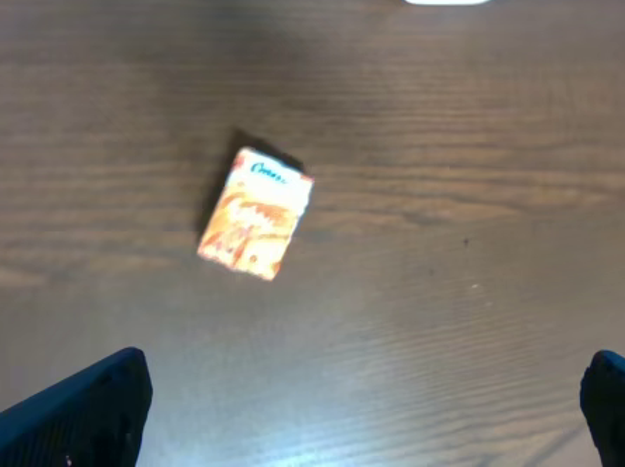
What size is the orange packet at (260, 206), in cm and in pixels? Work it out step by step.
True size ≈ 7.5 cm
Endpoints: (233, 270), (279, 162)
Apparent size = √((279 − 233)² + (270 − 162)²) = 117 px
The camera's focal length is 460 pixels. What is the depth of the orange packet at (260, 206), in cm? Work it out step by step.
Depth = focal length × true size ÷ apparent size = 460 × 7.5 ÷ 117 = 29.5 cm
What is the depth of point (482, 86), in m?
0.389
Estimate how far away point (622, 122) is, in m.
0.429
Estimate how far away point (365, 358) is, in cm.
32.9
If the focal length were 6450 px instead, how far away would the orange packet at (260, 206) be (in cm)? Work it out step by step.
Depth = focal length × true size ÷ apparent size = 6450 × 7.5 ÷ 117 = 413.5 cm
